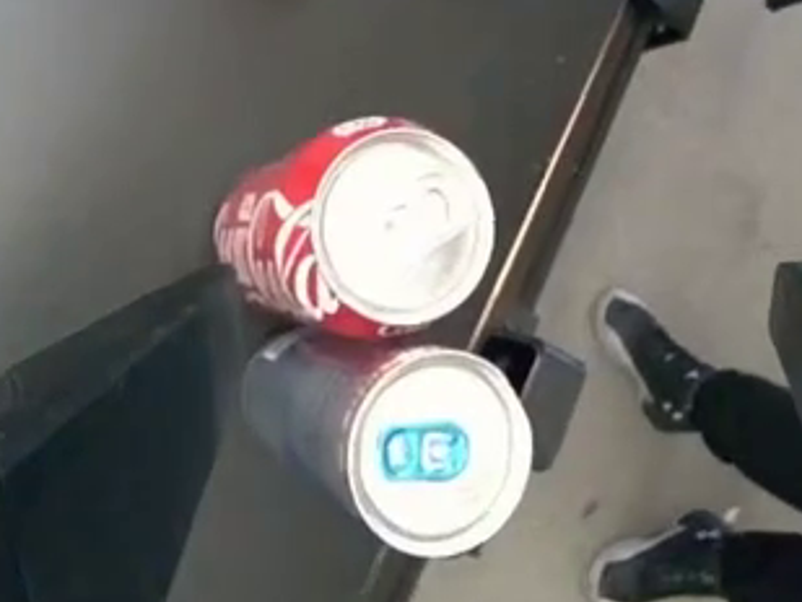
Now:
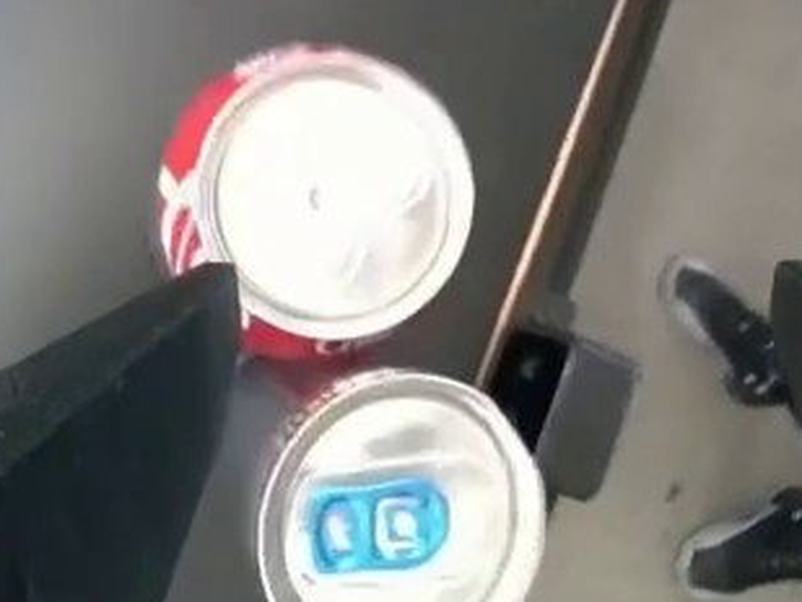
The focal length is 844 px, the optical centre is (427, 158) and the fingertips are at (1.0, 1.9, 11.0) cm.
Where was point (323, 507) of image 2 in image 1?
[388, 436]
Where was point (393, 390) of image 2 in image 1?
[438, 361]
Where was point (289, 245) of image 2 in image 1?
[370, 255]
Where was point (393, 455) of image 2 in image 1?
[435, 405]
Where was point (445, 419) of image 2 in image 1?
[470, 384]
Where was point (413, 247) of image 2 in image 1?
[449, 267]
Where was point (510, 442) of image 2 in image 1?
[510, 404]
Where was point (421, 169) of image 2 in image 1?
[461, 214]
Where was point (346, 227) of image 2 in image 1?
[408, 247]
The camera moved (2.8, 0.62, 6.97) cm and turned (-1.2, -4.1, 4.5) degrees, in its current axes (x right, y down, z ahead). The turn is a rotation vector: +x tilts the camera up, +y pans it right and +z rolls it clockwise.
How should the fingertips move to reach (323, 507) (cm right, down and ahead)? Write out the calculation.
Match in image 1: (388, 436)
Lens distortion: small
Without the rotation = (388, 436) rotated by (1.2, 4.1, -4.5) degrees = (470, 416)
Shift in x = 470 - 323 = 147 px
Pixels from centre = 470 - 427 = 43 px
Depth = (focal length * move right - pixels from centre * move ahead) / shift = (844 * 2.8 - 43 * 6.97) / 147 = (2363.2 - 299.71) / 147 = 2063.49 / 147 = 14.0 cm
Right of the camera = (x - centre x) * depth / focal length = (323 - 427) * 14.0 / 844 = -1.7 cm
Down from the camera = (y - centre y) * depth / focal length = (507 - 158) * 14.0 / 844 = 5.8 cm
Offset = (right, down, depth) - fingertips = (-1.7, 5.8, 14.0) - (1.0, 1.9, 11.0) = (-2.7, 3.9, 3.0) cm
Would the fingertips close on that exact spot? no
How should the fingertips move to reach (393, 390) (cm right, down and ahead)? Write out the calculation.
Match in image 1: (438, 361)
Lens distortion: small
Without the rotation = (438, 361) rotated by (1.2, 4.1, -4.5) degrees = (514, 339)
Shift in x = 514 - 393 = 121 px
Pixels from centre = 514 - 427 = 87 px
Depth = (focal length * move right - pixels from centre * move ahead) / shift = (844 * 2.8 - 87 * 6.97) / 121 = (2363.2 - 606.39) / 121 = 1756.81 / 121 = 14.5 cm
Right of the camera = (x - centre x) * depth / focal length = (393 - 427) * 14.5 / 844 = -0.6 cm
Down from the camera = (y - centre y) * depth / focal length = (390 - 158) * 14.5 / 844 = 4.0 cm
Offset = (right, down, depth) - fingertips = (-0.6, 4.0, 14.5) - (1.0, 1.9, 11.0) = (-1.6, 2.1, 3.5) cm
Would the fingertips close on that exact spot? no
